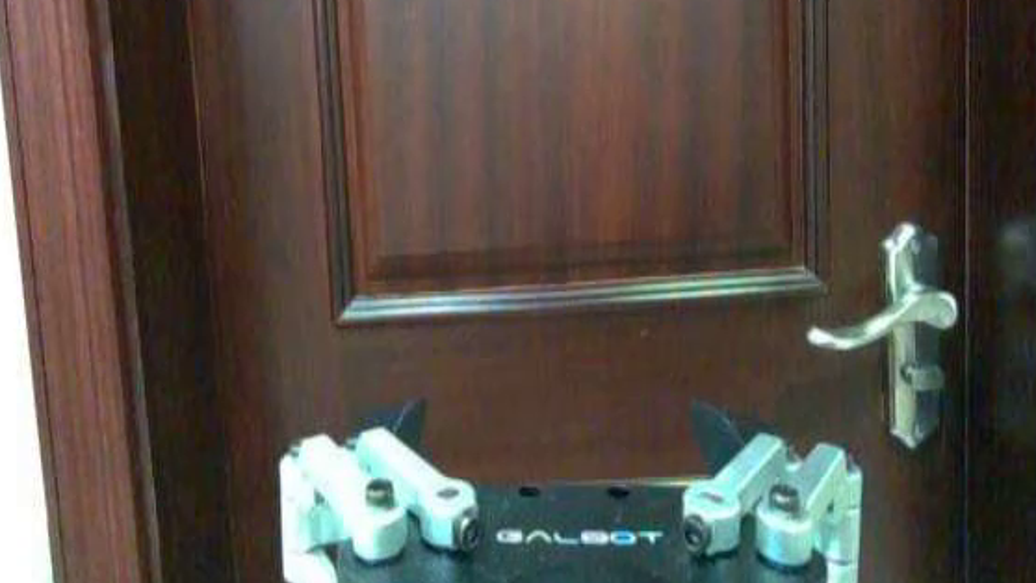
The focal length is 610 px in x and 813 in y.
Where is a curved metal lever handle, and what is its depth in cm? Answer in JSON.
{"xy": [932, 307], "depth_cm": 47.5}
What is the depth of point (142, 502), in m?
0.47
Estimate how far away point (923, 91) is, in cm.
51.2
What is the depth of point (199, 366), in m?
0.53
